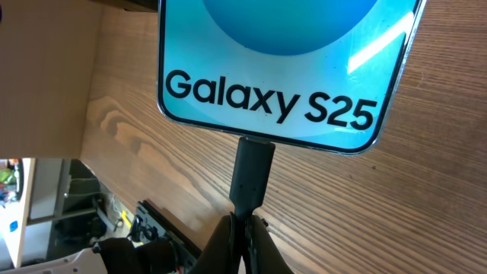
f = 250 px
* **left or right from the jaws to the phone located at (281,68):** right
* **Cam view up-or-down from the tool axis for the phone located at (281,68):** up
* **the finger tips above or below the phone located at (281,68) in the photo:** below
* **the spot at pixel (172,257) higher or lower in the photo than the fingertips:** lower
